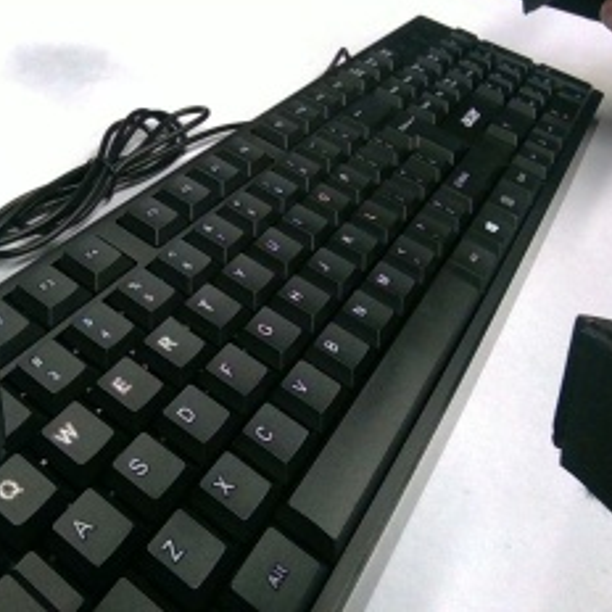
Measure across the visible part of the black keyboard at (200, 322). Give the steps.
Actual size ≈ 12.8 cm
Edges: (57, 249), (428, 439)
Size in pixels = √((428 − 57)² + (439 − 249)²) = 417 px
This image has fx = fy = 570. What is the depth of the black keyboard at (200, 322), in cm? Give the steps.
Depth = focal length × actual size ÷ size in pixels = 570 × 12.8 ÷ 417 = 17.5 cm
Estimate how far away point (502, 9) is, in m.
0.47
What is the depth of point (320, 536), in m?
0.14
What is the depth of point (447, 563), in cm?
15.3
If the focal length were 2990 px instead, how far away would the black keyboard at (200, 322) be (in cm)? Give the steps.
Depth = focal length × actual size ÷ size in pixels = 2990 × 12.8 ÷ 417 = 91.8 cm
